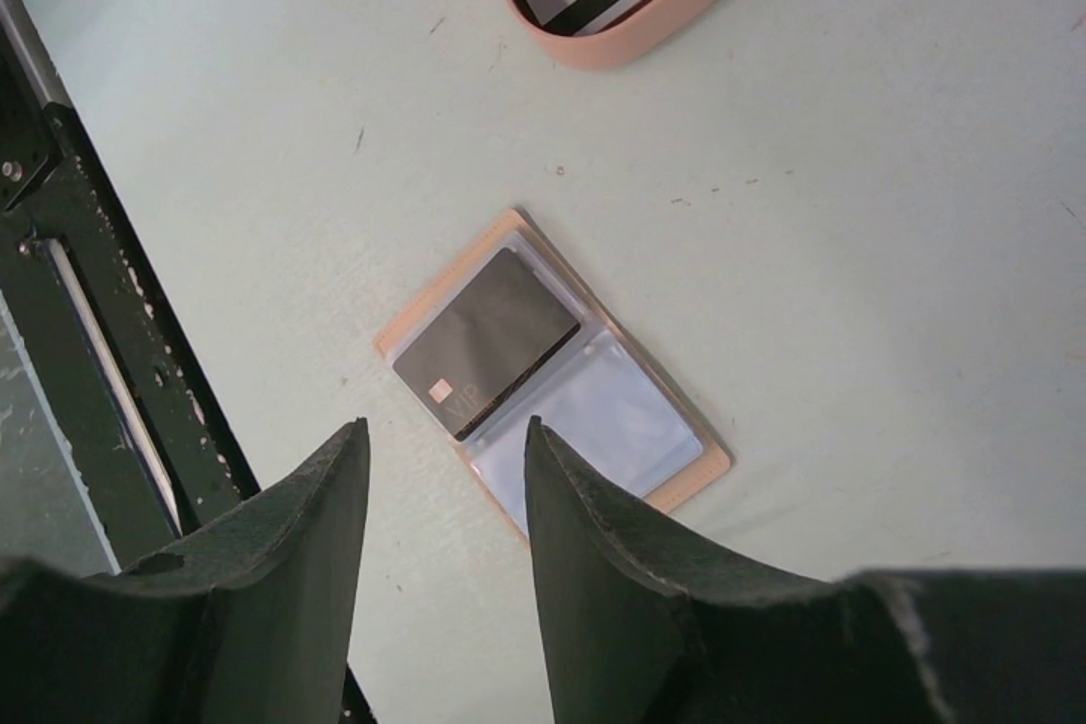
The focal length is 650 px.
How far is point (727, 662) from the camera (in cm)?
4.8
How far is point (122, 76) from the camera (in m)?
0.43
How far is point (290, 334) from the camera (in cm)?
38.1
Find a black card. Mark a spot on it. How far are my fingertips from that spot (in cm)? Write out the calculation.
Where the fingertips would meet: pixel (444, 436), depth ≈ 14.9 cm
Black card: pixel (501, 328), depth ≈ 31.5 cm
Ahead = object depth - fingertip depth = 31.5 - 14.9 = 16.6 cm
Right of the fingertips ≈ 2.5 cm
Down from the fingertips ≈ -3.3 cm
Distance = √(ahead² + right² + down²) = √(16.6² + 2.5² + (-3.3)²) = 17.1 cm
